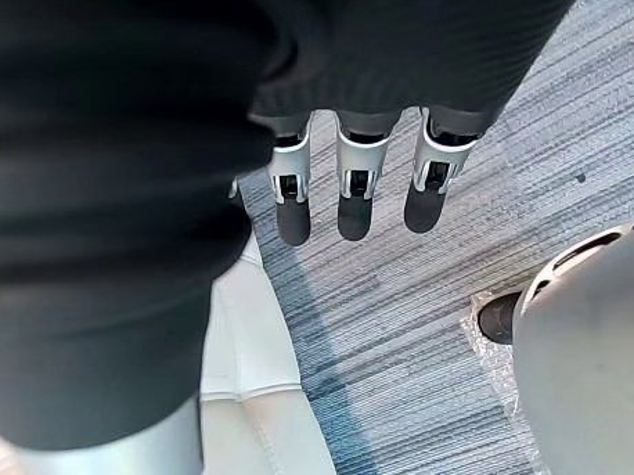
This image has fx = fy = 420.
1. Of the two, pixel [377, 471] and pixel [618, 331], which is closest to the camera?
pixel [618, 331]
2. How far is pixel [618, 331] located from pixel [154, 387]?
approximately 157 mm
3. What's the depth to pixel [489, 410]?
approximately 532 mm
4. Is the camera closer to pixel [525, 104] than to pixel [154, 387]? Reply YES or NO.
NO
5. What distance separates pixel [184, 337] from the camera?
approximately 65 mm
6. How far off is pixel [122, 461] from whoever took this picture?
approximately 62 mm
